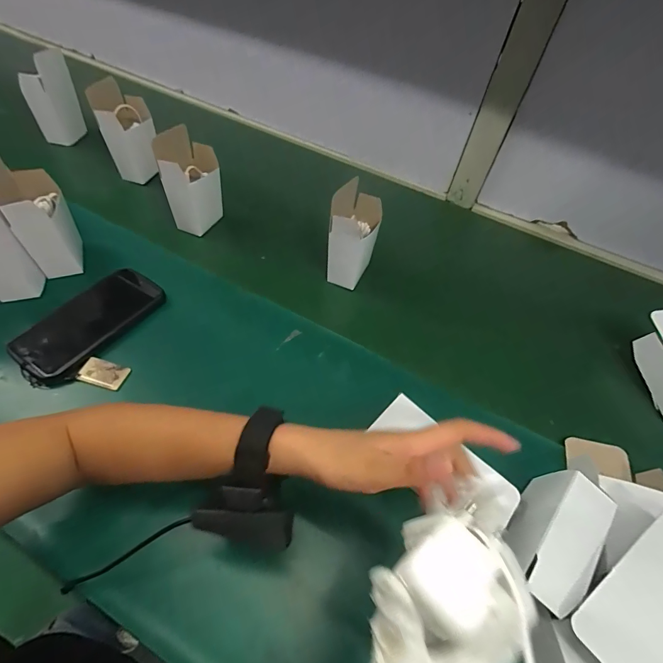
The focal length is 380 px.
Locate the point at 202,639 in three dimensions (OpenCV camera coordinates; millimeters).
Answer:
(-101, 241, 297)

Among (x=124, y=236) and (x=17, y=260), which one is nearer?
(x=17, y=260)

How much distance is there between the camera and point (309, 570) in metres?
0.337

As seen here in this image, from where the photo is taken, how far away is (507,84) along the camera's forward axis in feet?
1.852

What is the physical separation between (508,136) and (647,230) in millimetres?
308

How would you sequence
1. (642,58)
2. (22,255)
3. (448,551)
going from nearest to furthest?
(448,551) → (22,255) → (642,58)

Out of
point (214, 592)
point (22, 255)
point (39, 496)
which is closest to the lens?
point (39, 496)

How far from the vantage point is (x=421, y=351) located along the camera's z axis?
584 millimetres

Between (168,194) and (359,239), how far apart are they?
29.6 cm

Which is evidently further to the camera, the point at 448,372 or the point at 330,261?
the point at 448,372

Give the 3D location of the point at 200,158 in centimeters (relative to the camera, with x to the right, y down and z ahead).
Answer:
(-19.3, -25.4, 55.8)

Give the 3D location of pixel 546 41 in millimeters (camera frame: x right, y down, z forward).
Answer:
(292, -393, 514)

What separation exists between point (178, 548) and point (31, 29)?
1.542m

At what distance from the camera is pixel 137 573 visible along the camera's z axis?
1.046 ft

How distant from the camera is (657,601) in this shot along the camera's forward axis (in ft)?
0.892

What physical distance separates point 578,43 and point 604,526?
599 millimetres

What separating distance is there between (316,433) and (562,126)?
63.9 cm

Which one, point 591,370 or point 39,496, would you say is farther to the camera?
point 591,370

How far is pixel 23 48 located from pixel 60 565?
1.454 m

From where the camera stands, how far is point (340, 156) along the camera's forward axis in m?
0.785

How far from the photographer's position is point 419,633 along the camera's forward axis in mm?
192

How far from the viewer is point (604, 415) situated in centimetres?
51.2

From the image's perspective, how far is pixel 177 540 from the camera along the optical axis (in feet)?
1.113
